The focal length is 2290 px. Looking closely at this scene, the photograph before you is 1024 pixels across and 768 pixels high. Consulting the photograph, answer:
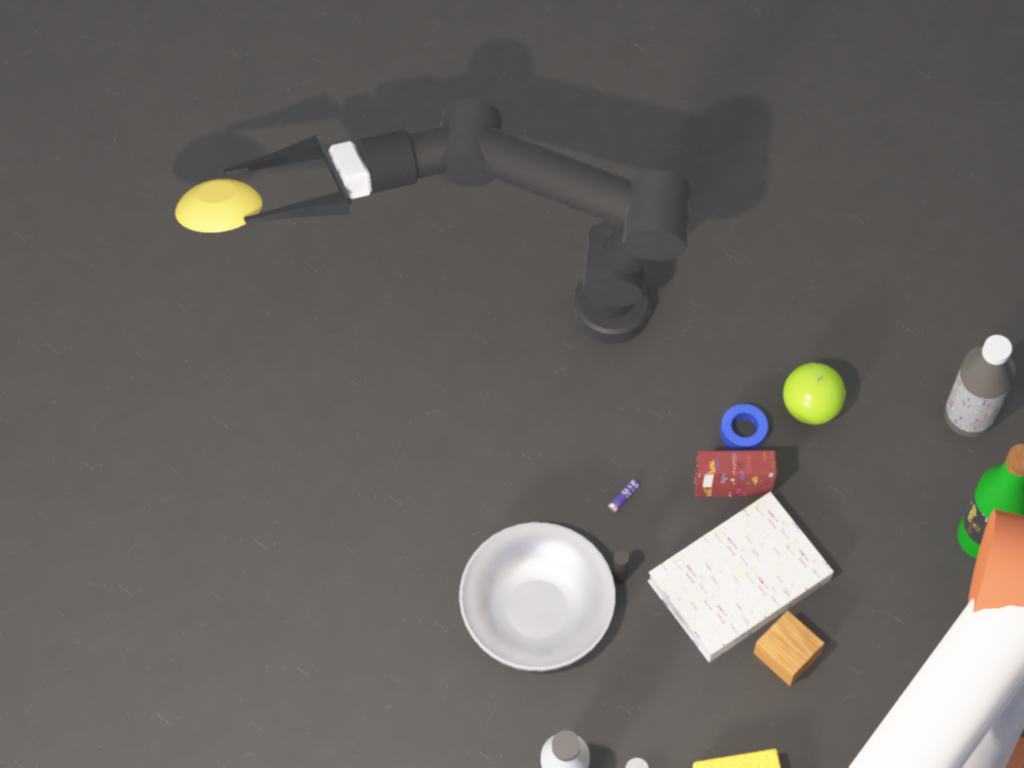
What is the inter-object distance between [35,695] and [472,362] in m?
0.64

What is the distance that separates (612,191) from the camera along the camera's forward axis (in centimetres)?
253.0

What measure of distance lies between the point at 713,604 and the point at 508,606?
0.760 ft

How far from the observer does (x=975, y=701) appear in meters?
2.07

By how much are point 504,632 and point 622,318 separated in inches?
15.98

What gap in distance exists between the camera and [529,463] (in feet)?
8.77

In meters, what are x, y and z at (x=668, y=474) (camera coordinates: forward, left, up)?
(2.665, -0.182, -0.105)

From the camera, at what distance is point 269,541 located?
263.4cm

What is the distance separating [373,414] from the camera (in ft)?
8.86

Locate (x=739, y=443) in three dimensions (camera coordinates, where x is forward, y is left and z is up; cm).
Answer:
(266.0, -26.4, -6.9)

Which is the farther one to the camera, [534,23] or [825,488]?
[534,23]

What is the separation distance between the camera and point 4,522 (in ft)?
8.68

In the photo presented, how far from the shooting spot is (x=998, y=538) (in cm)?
208.3

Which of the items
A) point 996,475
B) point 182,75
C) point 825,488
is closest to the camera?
point 996,475

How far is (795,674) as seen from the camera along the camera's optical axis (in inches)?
99.53

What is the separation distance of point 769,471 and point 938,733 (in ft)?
1.88

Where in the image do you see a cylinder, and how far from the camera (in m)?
(620, 567), 2.557 m

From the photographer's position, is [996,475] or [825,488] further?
[825,488]
